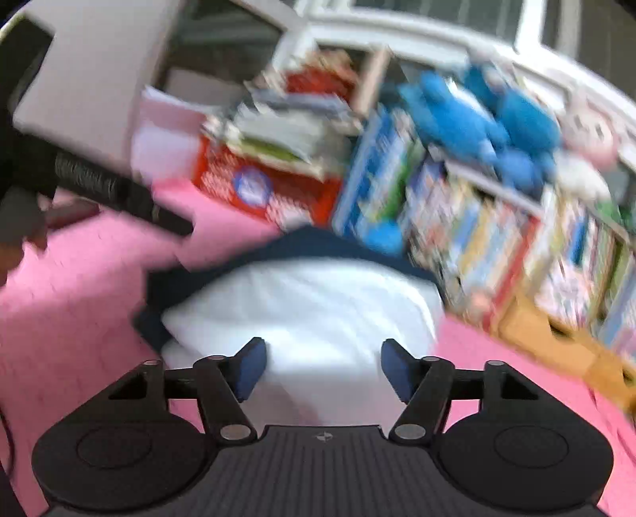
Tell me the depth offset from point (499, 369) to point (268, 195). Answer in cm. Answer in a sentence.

That's about 49.0 cm.

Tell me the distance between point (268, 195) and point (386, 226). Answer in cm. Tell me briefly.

Roughly 24.0 cm.

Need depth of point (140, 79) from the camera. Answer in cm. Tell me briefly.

Approximately 37.8 cm.

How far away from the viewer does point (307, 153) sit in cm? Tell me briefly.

43.9 cm from the camera.

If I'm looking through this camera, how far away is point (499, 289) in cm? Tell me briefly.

Roughly 46.6 cm from the viewpoint.

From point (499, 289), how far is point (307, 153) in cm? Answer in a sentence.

I get 40.2 cm.

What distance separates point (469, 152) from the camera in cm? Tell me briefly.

Close to 45.1 cm.

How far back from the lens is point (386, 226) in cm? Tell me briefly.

Roughly 49.2 cm from the viewpoint.

